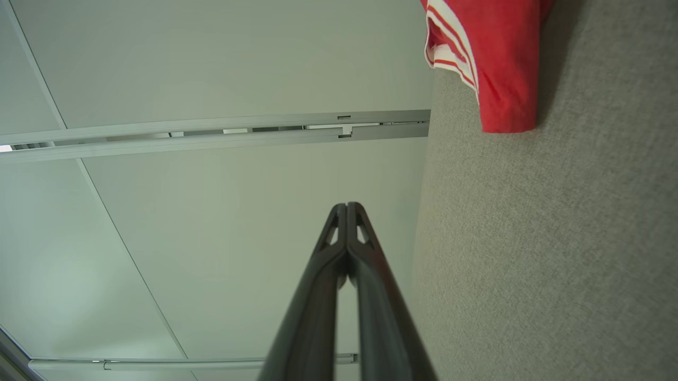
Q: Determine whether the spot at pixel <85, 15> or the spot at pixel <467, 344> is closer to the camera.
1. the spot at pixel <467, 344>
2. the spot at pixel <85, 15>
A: 1.
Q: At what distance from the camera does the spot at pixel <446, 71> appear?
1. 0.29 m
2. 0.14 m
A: 1.
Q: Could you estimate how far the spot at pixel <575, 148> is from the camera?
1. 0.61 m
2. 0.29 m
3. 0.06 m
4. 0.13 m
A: 4.
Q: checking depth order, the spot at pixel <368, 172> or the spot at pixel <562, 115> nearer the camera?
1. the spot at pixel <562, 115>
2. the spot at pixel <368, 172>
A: 1.
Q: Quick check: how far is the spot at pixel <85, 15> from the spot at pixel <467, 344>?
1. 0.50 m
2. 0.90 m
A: 2.
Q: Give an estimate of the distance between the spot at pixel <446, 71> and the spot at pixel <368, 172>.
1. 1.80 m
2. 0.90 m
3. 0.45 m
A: 3.
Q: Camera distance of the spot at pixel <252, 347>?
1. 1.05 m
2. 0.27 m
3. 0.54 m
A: 1.
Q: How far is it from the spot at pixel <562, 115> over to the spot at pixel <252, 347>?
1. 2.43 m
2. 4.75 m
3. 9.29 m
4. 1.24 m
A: 4.
